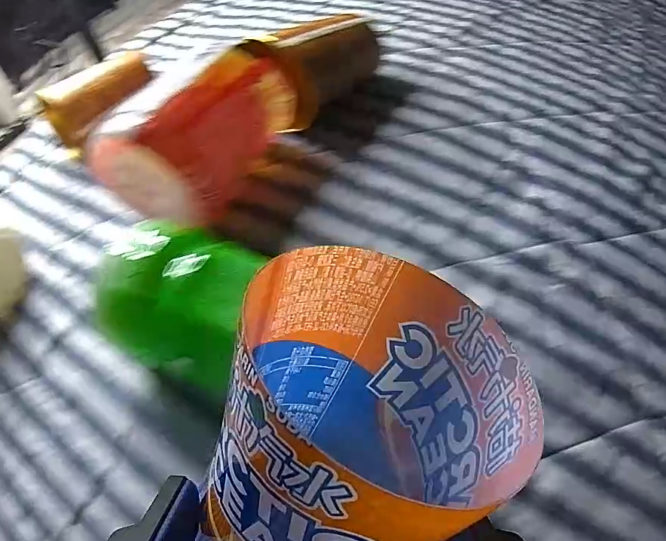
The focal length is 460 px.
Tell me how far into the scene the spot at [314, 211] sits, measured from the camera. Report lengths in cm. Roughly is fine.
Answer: 27 centimetres
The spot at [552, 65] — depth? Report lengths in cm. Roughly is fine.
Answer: 34 centimetres
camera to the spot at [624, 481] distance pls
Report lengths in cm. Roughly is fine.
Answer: 16 centimetres
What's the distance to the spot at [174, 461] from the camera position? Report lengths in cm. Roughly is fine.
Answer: 20 centimetres
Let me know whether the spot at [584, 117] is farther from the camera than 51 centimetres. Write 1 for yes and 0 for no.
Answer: 0
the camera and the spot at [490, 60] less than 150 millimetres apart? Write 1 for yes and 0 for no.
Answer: 0
